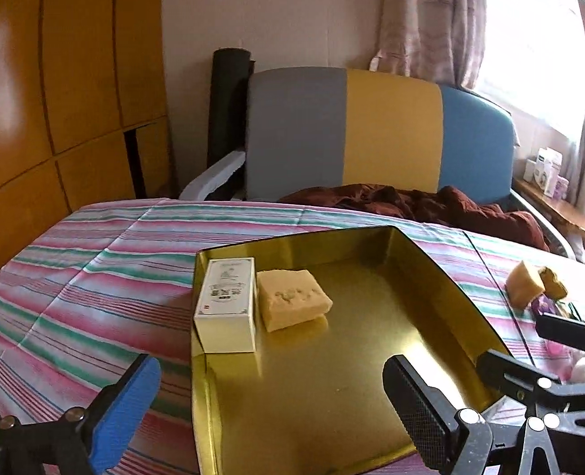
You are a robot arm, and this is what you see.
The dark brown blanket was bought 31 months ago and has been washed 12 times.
**Need depth of the surface at (314, 405) from the camera. No need to be exact.**
20cm.

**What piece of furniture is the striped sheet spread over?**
Bed

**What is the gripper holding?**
Nothing

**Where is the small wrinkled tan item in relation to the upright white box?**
Right next to it

**Of the spot seen at (293, 299) and the surface at (418, 78), which has the smaller depth?**
The spot seen at (293, 299).

**Measure the straight-line distance from the gold tray seen at (317, 455) to the spot seen at (293, 299). No need to be exact.**
16cm.

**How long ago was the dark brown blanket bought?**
31 months ago

